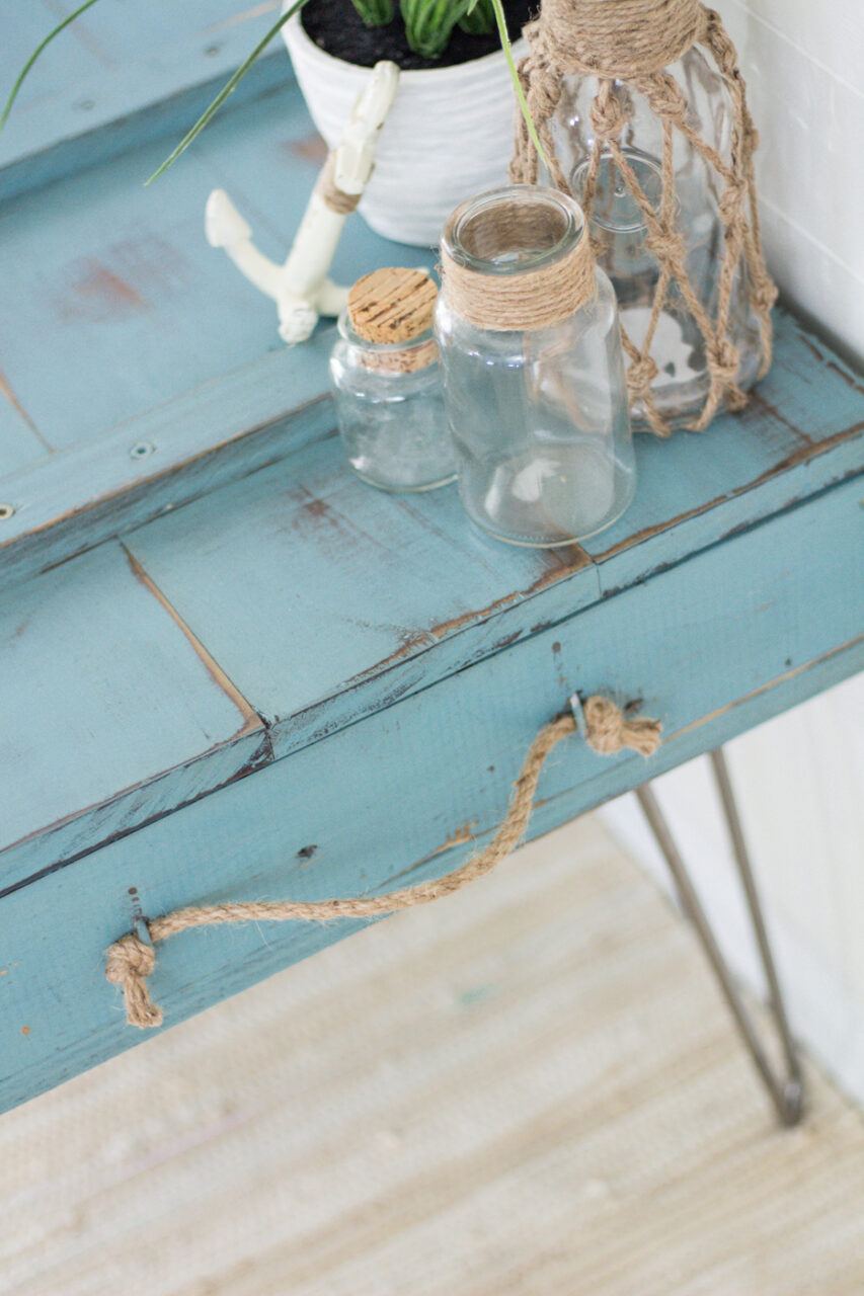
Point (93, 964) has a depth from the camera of 0.72m.
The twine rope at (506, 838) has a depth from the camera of 0.74m.
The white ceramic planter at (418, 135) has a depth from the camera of 0.76m.
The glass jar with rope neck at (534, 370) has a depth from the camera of 0.70m.
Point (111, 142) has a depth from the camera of 0.90m.
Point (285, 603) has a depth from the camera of 0.73m.
